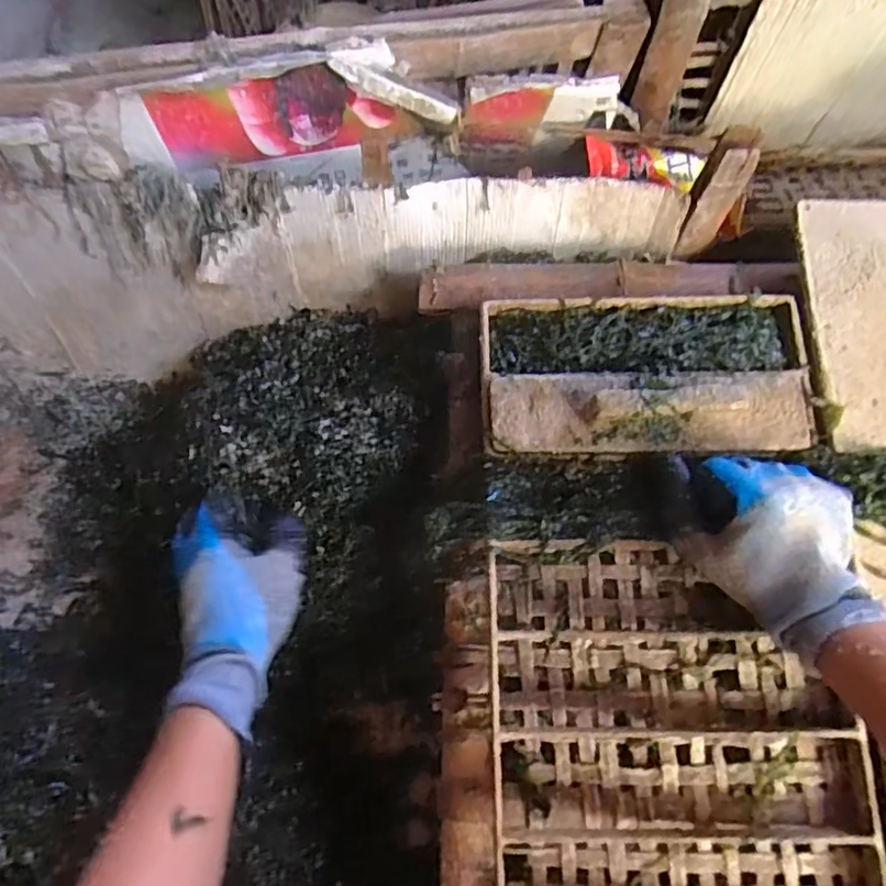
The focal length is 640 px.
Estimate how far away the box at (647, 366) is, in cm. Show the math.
Edges: (484, 379), (809, 373)
Physical size ≈ 23.0 cm
Size in the image = sqrt((809 - 484)^2 + (379 - 373)^2) = 325 px
Depth = focal length * physical size / size in the image = 640 * 23.0 / 325 = 45.3 cm
